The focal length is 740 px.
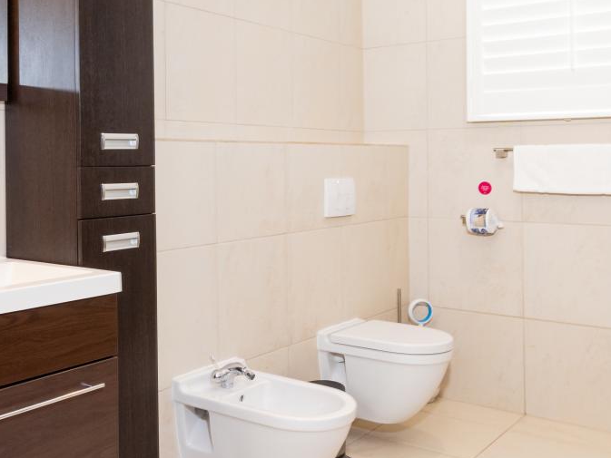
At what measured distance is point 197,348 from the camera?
247 centimetres

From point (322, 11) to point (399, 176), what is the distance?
2.88ft

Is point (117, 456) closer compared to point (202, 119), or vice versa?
point (117, 456)

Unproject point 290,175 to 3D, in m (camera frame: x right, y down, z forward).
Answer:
(-0.07, -0.21, 2.90)

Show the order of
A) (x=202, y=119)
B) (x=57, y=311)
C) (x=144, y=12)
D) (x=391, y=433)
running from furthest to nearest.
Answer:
1. (x=391, y=433)
2. (x=202, y=119)
3. (x=144, y=12)
4. (x=57, y=311)

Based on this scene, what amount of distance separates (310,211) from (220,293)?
625mm

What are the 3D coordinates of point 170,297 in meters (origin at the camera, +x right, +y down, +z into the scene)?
(-0.44, 0.21, 2.36)

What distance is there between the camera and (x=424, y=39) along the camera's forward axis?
3.64 meters

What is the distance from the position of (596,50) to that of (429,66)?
727 mm

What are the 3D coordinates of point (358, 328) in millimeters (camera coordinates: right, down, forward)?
(192, 388, 3143)

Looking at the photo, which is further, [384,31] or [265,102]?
[384,31]

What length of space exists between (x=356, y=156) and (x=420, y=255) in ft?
2.30

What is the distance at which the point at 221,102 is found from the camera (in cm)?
281

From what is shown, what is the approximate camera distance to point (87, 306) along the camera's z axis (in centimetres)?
179

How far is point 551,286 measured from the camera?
3463mm

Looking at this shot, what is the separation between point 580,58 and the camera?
327cm

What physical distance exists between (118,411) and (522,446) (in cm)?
184

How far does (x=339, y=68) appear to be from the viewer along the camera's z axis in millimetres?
3597

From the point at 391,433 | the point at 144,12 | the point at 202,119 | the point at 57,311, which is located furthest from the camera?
the point at 391,433

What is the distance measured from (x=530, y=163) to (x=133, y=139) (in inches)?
77.7

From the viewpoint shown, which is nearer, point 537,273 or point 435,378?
point 435,378

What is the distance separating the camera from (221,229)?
2.56 meters

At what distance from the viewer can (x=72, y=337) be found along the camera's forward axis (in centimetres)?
175
